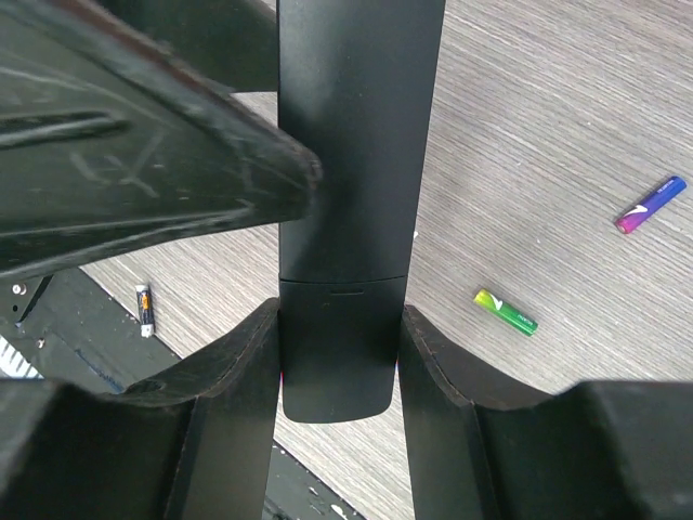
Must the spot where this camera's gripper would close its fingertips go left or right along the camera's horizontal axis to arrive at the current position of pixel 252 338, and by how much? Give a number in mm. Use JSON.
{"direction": "left", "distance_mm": 21}

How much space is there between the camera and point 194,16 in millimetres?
140

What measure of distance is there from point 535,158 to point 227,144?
256 mm

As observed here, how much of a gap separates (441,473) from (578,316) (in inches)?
9.15

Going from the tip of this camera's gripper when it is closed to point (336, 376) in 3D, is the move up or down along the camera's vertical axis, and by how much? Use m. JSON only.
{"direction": "down", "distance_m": 0.019}

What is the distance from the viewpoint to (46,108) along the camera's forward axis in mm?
66

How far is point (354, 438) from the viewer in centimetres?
31.0

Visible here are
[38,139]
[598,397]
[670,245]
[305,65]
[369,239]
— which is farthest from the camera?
[670,245]

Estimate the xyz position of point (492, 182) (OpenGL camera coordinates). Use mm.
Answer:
(97, 52, -286)

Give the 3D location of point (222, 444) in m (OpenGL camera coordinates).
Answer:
(-0.023, -0.033, -0.076)

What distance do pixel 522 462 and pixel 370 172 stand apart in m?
0.074

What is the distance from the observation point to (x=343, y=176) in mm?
106

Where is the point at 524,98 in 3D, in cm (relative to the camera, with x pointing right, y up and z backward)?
(11.8, 10.8, -28.1)

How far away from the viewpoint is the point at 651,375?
26.2 centimetres

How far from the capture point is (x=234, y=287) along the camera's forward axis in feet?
1.099

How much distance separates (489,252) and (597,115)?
110 millimetres

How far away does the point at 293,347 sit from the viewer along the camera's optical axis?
0.421 feet

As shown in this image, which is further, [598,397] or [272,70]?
[272,70]

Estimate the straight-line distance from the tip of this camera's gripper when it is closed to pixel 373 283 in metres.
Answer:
0.032

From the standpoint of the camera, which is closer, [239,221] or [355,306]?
[239,221]

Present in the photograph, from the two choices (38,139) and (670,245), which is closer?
(38,139)

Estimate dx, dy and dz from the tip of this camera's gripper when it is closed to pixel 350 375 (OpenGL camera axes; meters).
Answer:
(0.003, -0.019, 0.014)

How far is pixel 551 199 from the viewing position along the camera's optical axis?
10.90 inches

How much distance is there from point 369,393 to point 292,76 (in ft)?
0.324

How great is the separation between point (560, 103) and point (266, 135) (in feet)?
0.866

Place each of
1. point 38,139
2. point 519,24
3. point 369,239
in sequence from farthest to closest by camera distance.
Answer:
point 519,24 > point 369,239 > point 38,139

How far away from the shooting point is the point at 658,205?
0.254 meters
